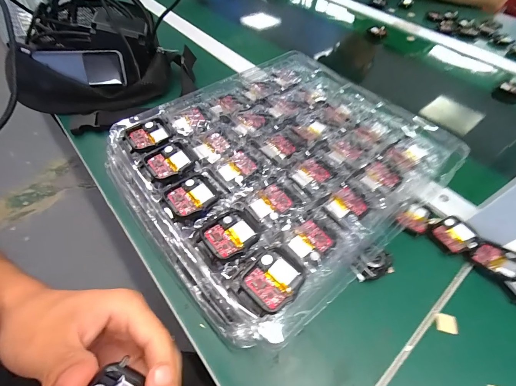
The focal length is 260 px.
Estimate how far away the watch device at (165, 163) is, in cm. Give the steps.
Edges: (150, 173), (183, 152)
True size ≈ 3.9 cm
Size in the image = √((183 − 150)² + (173 − 152)²) = 39 px
Distance from the camera = focal length × true size / size in the image = 260 × 3.9 / 39 = 26.0 cm
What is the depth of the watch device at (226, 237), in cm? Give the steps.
Edges: (208, 250), (252, 219)
True size ≈ 4.5 cm
Size in the image = √((252 − 208)² + (250 − 219)²) = 54 px
Distance from the camera = focal length × true size / size in the image = 260 × 4.5 / 54 = 21.7 cm
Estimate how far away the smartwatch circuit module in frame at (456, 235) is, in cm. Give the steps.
Edges: (438, 221), (468, 249)
True size ≈ 4.5 cm
Size in the image = √((468 − 438)² + (249 − 221)²) = 41 px
Distance from the camera = focal length × true size / size in the image = 260 × 4.5 / 41 = 28.5 cm
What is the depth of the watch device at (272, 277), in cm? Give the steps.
Edges: (249, 298), (296, 261)
True size ≈ 4.5 cm
Size in the image = √((296 − 249)² + (298 − 261)²) = 60 px
Distance from the camera = focal length × true size / size in the image = 260 × 4.5 / 60 = 19.5 cm
